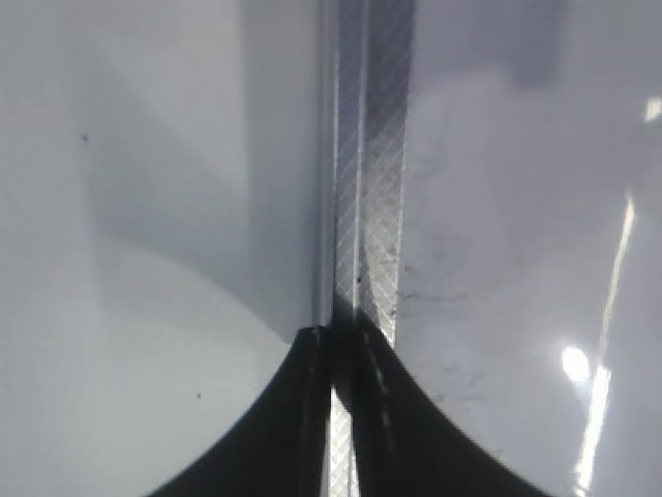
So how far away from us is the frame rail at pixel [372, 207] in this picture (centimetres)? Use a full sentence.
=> The z-distance from the camera to the frame rail at pixel [372, 207] is 12.2cm.
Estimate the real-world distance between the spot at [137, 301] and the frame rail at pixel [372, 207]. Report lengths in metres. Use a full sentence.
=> In the real scene, the spot at [137, 301] and the frame rail at pixel [372, 207] are separated by 0.060m, point to point.
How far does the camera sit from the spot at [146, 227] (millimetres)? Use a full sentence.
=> From the lens, the spot at [146, 227] is about 115mm away.
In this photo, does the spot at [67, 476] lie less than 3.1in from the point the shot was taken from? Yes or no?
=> No
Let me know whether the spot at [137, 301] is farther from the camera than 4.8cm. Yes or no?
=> Yes
